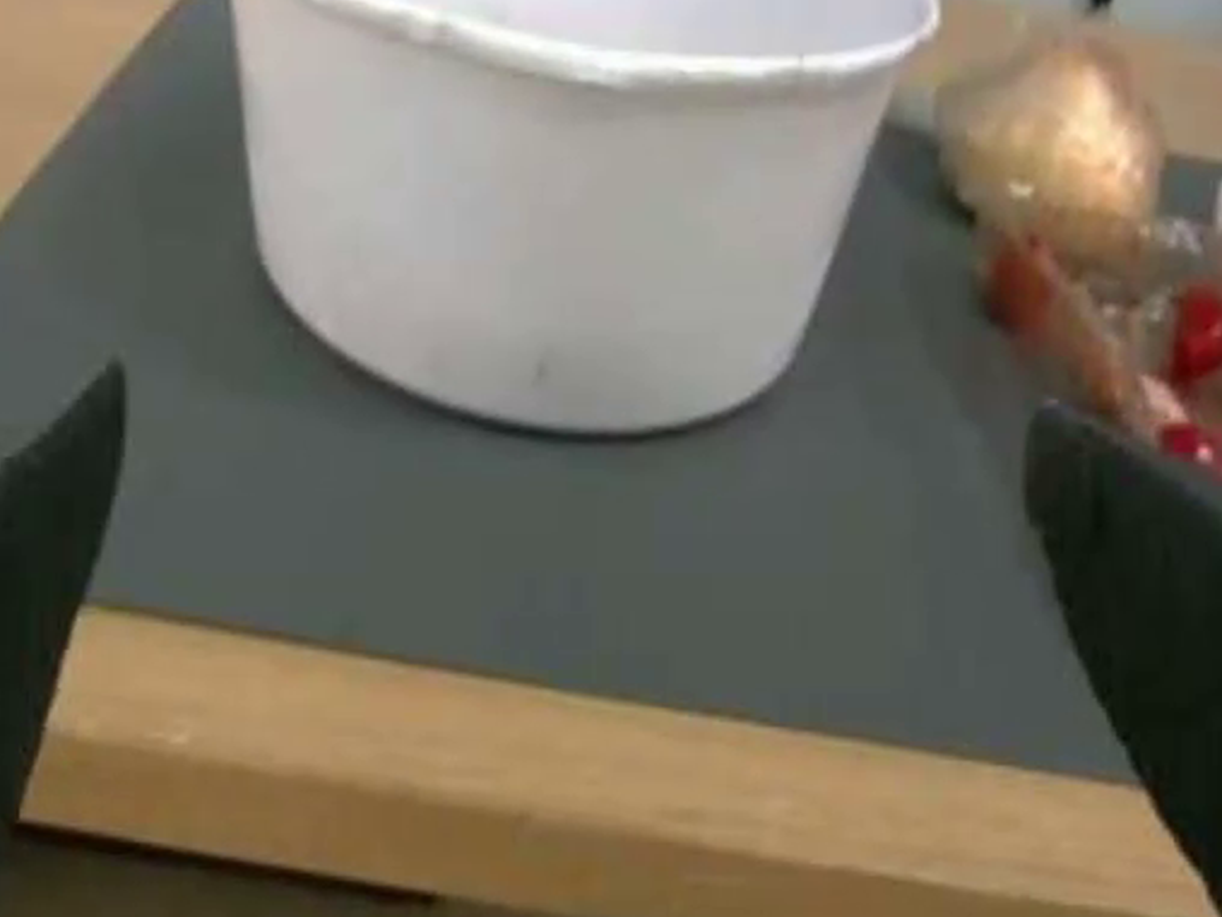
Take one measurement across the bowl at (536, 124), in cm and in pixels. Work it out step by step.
Real size ≈ 18.3 cm
Opposite edges: (232, 23), (843, 227)
Apparent size = √((843 - 232)² + (227 - 23)²) = 644 px
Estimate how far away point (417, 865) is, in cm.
26.6
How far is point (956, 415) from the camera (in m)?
0.379
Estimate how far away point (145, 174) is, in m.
0.430
